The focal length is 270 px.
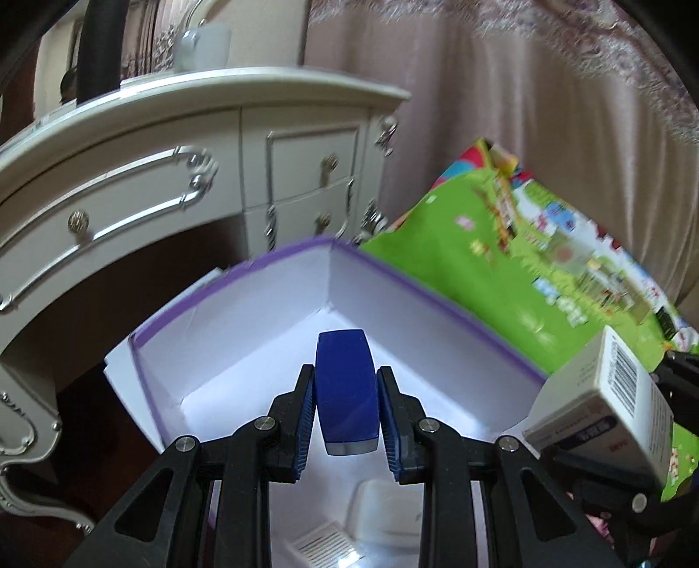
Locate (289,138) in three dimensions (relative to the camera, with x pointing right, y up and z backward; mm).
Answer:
(-76, 225, -317)

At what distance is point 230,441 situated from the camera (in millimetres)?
69

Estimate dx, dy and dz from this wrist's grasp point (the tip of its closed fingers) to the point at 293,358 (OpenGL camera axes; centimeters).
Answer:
(-5.9, -3.1, -17.3)

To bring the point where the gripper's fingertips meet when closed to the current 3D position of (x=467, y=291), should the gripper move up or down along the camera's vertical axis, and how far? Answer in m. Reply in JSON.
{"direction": "up", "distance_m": 0.045}

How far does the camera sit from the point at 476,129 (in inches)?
20.19

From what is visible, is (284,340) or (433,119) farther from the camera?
(433,119)

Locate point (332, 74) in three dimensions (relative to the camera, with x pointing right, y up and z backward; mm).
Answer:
(-17, 313, -271)

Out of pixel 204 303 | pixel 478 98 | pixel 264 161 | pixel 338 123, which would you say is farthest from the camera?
pixel 478 98

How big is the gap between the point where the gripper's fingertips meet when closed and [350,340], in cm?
2.5

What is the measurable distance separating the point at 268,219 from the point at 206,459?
0.37 metres

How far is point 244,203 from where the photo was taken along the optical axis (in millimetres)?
339

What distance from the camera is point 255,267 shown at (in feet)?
0.84

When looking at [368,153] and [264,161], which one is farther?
[368,153]

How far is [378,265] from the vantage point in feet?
0.89

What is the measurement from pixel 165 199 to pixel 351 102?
31.5 centimetres

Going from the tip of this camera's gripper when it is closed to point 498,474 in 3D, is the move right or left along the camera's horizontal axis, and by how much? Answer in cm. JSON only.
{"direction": "right", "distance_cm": 4.4}

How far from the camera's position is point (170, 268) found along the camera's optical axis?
0.39 m

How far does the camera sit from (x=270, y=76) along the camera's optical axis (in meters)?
0.21

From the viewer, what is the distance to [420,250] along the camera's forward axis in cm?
26.9

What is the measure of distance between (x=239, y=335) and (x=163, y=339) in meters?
0.09

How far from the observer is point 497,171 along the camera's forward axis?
1.376 feet

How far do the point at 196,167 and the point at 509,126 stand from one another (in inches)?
28.79

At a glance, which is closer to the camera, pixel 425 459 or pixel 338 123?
pixel 425 459

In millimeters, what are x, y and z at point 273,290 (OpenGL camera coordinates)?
(-78, 12, -285)

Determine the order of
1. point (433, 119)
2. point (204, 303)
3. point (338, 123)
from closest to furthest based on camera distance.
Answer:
point (204, 303) < point (338, 123) < point (433, 119)

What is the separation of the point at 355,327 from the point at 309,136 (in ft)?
0.93

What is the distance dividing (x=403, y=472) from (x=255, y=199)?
14.51 inches
